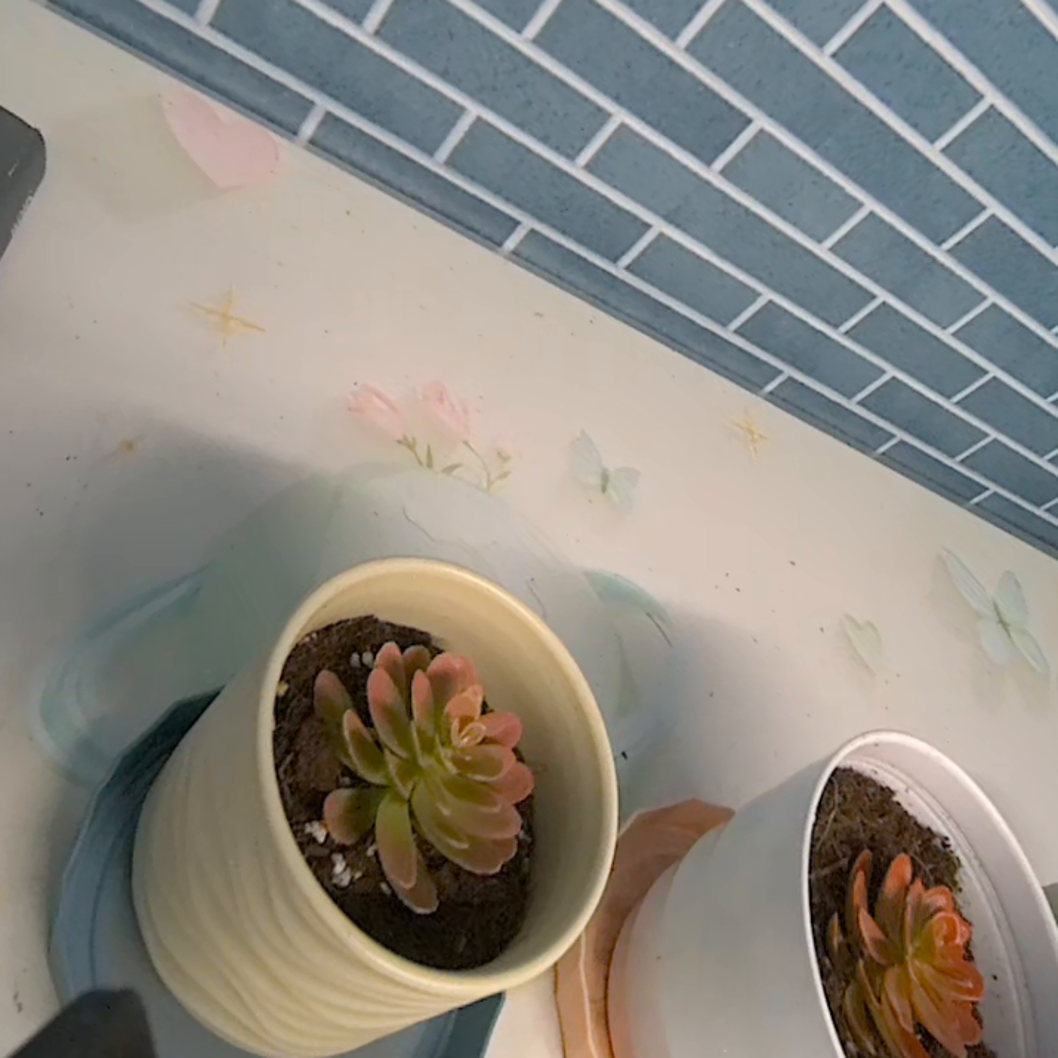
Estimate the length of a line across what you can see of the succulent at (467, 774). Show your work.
Physical size ≈ 4.3 cm
Endpoints: (362, 782), (530, 770)
Size in pixels = √((530 − 362)² + (782 − 770)²) = 168 px
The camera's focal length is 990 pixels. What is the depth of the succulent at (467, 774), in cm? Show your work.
Depth = focal length × physical size ÷ size in pixels = 990 × 4.3 ÷ 168 = 25.3 cm
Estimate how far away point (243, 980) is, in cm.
24.2
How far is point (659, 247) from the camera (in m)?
0.590
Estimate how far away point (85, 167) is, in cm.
40.2
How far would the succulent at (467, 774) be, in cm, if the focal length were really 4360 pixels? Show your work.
Depth = focal length × physical size ÷ size in pixels = 4360 × 4.3 ÷ 168 = 111.6 cm
